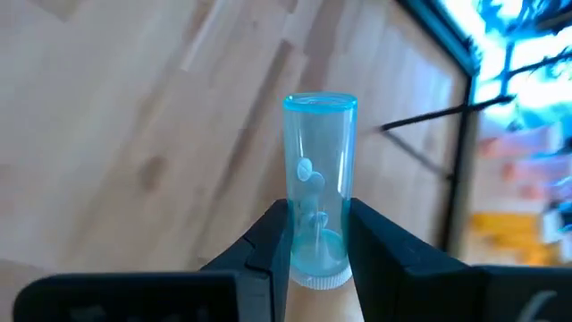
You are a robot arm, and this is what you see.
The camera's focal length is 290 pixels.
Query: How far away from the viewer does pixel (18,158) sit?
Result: 220 millimetres.
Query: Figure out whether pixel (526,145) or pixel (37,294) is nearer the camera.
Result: Pixel (37,294).
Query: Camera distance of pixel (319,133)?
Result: 92 millimetres.
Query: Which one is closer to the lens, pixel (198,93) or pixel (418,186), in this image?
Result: Pixel (198,93).
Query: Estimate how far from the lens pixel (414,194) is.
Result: 485 millimetres.
